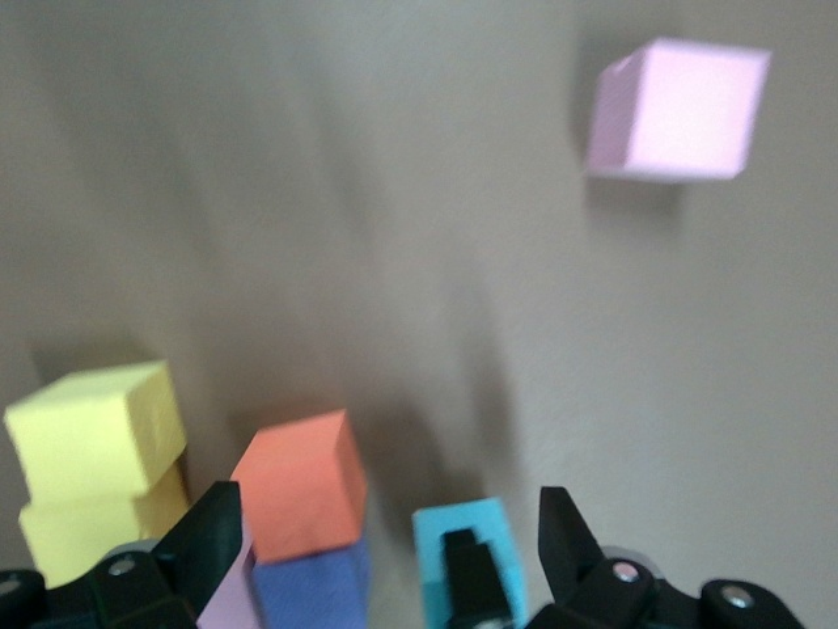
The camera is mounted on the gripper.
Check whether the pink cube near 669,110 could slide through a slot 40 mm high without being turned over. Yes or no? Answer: No
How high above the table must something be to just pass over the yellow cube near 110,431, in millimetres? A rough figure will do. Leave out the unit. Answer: 61
